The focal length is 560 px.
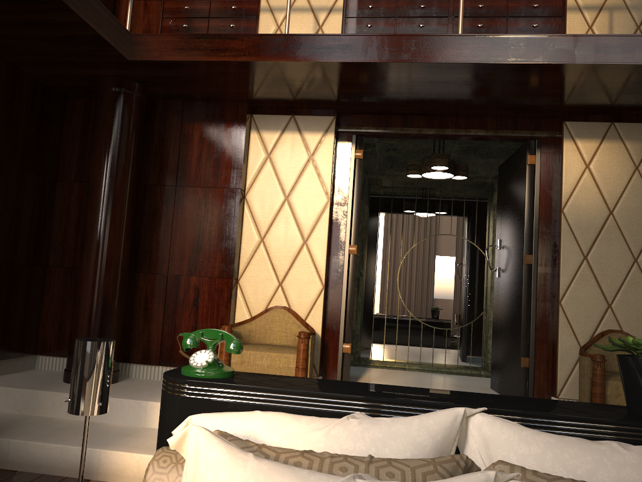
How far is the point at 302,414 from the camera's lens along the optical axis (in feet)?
4.72

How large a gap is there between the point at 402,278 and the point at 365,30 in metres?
2.51

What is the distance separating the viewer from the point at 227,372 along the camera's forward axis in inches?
61.7

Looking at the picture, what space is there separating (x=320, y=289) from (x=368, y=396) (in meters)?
2.29

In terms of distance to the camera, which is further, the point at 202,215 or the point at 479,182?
the point at 479,182

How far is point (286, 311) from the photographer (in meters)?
3.62

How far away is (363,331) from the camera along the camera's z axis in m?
5.54

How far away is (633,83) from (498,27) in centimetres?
105

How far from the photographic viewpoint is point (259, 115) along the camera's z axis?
3896mm

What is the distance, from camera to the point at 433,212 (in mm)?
5571

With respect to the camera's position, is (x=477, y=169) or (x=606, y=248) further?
(x=477, y=169)

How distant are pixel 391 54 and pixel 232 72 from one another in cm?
96

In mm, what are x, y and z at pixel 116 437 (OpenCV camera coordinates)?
(-1021, 980, 2782)

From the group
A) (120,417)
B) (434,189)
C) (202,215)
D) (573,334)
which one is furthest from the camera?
(434,189)

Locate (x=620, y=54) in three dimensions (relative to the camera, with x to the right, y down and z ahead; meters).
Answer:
(1.55, -0.97, 2.89)

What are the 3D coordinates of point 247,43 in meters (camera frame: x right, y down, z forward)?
(-0.42, -1.12, 3.17)

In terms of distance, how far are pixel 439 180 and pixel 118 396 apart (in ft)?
11.7

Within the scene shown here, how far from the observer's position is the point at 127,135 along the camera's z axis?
140 inches

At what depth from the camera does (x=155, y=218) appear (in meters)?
3.82

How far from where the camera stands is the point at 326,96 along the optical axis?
3636 millimetres

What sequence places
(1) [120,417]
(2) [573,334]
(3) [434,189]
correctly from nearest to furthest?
(1) [120,417], (2) [573,334], (3) [434,189]

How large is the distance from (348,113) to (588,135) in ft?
5.20
